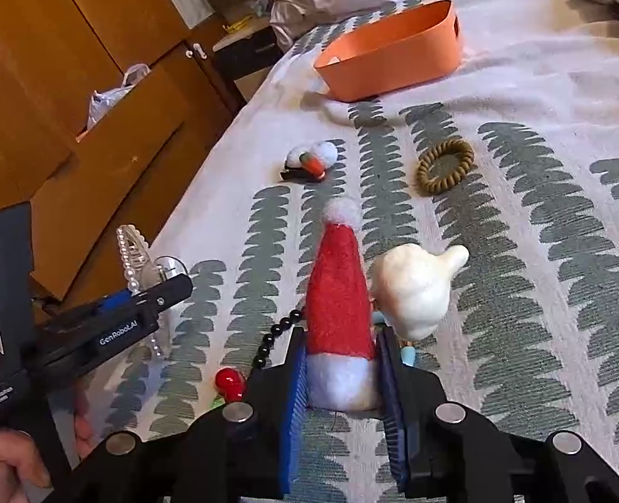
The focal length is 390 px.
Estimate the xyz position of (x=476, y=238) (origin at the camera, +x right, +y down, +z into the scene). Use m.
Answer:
(0.111, -0.008, 0.243)

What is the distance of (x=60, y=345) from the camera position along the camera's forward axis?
0.557 ft

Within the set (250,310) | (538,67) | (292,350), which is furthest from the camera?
(538,67)

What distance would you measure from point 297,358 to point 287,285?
0.736 ft

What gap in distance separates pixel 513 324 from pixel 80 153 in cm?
104.2

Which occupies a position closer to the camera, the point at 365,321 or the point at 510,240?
the point at 365,321

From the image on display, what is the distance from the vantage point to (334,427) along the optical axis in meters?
0.22

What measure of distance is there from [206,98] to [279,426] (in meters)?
1.76

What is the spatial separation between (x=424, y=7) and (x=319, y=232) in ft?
1.27

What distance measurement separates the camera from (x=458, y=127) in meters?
0.34

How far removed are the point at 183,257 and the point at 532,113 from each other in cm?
38.6

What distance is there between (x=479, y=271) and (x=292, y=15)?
980 mm

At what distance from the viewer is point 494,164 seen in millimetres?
277

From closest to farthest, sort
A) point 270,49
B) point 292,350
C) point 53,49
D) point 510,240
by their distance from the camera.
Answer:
point 292,350 → point 510,240 → point 53,49 → point 270,49

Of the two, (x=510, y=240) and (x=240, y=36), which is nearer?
(x=510, y=240)

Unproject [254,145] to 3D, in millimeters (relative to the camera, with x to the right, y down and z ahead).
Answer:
(-77, -146, 522)

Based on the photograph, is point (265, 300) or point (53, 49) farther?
point (53, 49)

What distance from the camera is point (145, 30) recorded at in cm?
127.1

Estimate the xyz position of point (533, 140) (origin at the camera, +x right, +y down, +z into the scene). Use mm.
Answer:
(180, -90, 268)

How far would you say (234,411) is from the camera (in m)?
0.08

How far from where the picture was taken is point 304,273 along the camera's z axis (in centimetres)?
32.6

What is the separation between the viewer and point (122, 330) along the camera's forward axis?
200 millimetres

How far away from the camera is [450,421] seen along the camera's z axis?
0.240 ft
